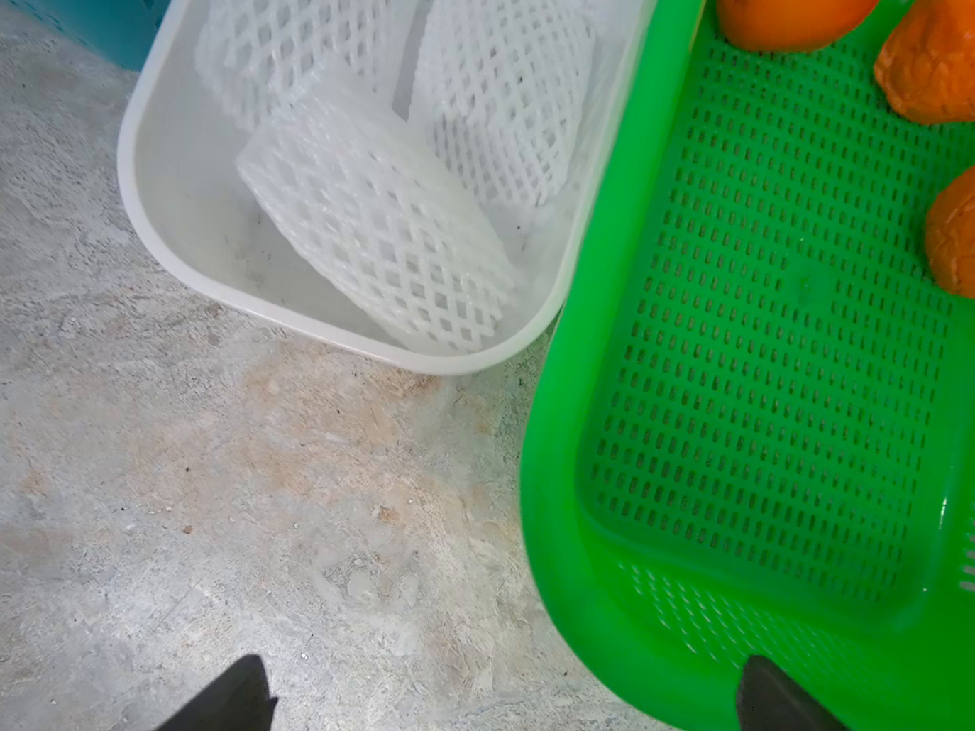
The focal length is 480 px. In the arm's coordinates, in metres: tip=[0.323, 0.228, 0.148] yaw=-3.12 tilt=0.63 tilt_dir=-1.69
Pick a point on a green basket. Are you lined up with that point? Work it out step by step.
Green basket: pixel (573, 617)
Going straight down, the gripper lands at: (469, 567)
Error right in the picture ≈ 0.025 m
Error up in the picture ≈ 0.001 m
Picture right, in the arm's axes = (cos(yaw), sin(yaw)) = (cos(-3.12), sin(-3.12)) = (-1.000, -0.022)
Picture up, in the arm's axes = (-sin(yaw), cos(yaw)) = (0.022, -1.000)
Move = error right × picture right + error up × picture up = 0.025 × (-1.000, -0.022) + 0.001 × (0.022, -1.000) = (-0.025, -0.002) m
Goal = tip + move = (0.323, 0.228) + (-0.025, -0.002) = (0.298, 0.226) m
Length of the move = √((-0.025)² + (-0.002)²) = 0.025 m
Lined up (within 0.02 m)? 0.025 ≥ 0.02, so no
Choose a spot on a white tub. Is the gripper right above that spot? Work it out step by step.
White tub: pixel (145, 196)
Going straight down, the gripper lands at: (469, 567)
Error right in the picture ≈ -0.116 m
Error up in the picture ≈ 0.126 m
Picture right, in the arm's axes = (cos(yaw), sin(yaw)) = (cos(-3.12), sin(-3.12)) = (-1.000, -0.022)
Picture up, in the arm's axes = (-sin(yaw), cos(yaw)) = (0.022, -1.000)
Move = error right × picture right + error up × picture up = -0.116 × (-1.000, -0.022) + 0.126 × (0.022, -1.000) = (0.119, -0.123) m
Goal = tip + move = (0.323, 0.228) + (0.119, -0.123) = (0.442, 0.105) m
Length of the move = √(0.119² + (-0.123)²) = 0.171 m
Lined up (within 0.02 m)? 0.171 ≥ 0.02, so no
